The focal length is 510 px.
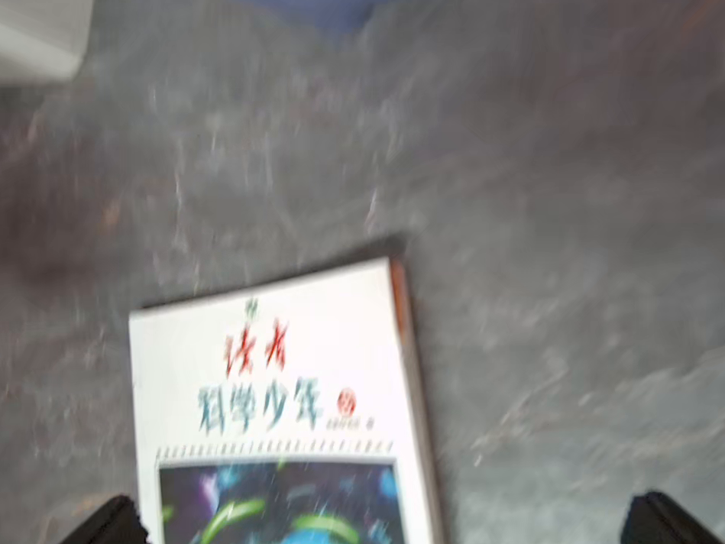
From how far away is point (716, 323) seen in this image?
0.660 ft

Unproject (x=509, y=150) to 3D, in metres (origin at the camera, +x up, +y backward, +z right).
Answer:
(0.054, -0.238, 0.070)

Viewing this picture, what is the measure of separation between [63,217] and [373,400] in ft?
0.892

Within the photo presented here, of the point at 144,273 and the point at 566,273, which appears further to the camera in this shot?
the point at 144,273

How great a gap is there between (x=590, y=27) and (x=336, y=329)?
18.1 cm

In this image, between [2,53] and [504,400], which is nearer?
[504,400]

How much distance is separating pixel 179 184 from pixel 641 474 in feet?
0.951

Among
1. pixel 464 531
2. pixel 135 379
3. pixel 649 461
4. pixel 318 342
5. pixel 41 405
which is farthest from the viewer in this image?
pixel 41 405

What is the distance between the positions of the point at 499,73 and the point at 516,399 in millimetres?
143

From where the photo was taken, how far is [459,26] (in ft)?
0.820

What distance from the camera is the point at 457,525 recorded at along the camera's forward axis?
0.803 feet

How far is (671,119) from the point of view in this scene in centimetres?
20.9

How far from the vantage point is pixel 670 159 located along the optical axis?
208mm

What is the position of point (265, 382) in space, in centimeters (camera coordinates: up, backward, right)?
(-5.6, -29.0, -5.3)

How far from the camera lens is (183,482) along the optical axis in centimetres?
31.5

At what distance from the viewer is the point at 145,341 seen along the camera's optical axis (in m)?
0.332

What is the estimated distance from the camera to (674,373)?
0.680ft

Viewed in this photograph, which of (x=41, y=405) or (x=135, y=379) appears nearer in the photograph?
(x=135, y=379)

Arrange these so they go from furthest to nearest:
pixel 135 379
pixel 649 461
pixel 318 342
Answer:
pixel 135 379
pixel 318 342
pixel 649 461

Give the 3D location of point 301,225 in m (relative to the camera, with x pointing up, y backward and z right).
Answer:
(0.025, -0.289, -0.034)

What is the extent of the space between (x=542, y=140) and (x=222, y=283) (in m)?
0.196

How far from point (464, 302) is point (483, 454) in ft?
0.212

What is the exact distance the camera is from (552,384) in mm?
228
